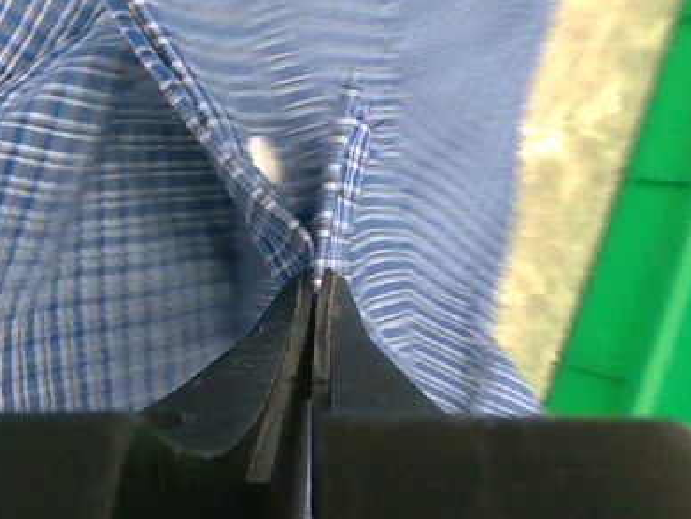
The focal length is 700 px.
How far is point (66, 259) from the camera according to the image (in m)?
0.206

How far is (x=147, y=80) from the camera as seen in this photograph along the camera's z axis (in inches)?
8.13

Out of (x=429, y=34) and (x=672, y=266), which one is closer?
(x=429, y=34)

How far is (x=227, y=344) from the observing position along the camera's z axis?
24.2cm

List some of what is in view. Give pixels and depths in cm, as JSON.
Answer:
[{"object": "blue cloth", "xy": [25, 103], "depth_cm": 18.4}]

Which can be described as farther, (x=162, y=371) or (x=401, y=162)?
(x=401, y=162)

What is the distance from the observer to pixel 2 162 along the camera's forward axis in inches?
7.14

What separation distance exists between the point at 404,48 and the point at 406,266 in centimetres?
9.6

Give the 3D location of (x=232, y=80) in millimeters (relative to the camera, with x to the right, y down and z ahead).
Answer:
(-35, -56, 214)

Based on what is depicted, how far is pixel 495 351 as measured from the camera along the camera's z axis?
339 millimetres

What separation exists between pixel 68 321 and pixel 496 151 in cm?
22.8

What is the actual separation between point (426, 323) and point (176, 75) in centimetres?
18.4

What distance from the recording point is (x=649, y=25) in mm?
445

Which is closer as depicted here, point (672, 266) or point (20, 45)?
point (20, 45)

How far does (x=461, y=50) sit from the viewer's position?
0.329 metres

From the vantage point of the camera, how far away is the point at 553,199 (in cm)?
40.0

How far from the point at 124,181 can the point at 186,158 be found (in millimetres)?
21

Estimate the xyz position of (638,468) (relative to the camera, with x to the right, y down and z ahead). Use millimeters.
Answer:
(14, 10, 33)
